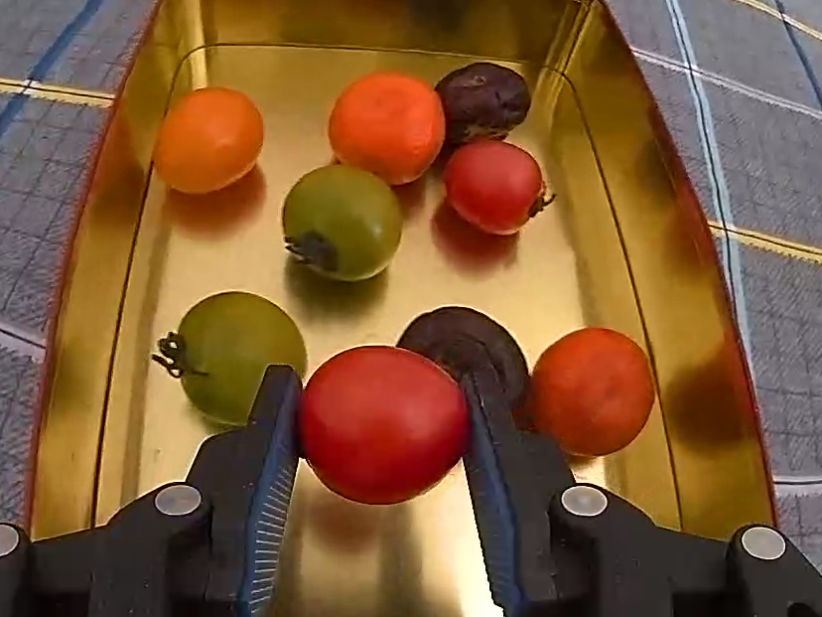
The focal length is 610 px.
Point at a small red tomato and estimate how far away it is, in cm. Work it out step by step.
Location: (492, 182)
Opposite edges: (460, 147), (526, 220)
Size in pixels = √((526 − 460)² + (220 − 147)²) = 98 px
Real size ≈ 3.3 cm
Depth = focal length × real size ÷ size in pixels = 610 × 3.3 ÷ 98 = 20.5 cm
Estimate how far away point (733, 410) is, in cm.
13.9
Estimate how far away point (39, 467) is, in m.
0.108
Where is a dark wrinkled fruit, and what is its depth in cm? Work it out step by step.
Location: (460, 339)
Opposite edges: (418, 316), (528, 381)
Size in pixels = √((528 − 418)² + (381 − 316)²) = 128 px
Real size ≈ 3.5 cm
Depth = focal length × real size ÷ size in pixels = 610 × 3.5 ÷ 128 = 16.7 cm
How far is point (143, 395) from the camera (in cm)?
16.7
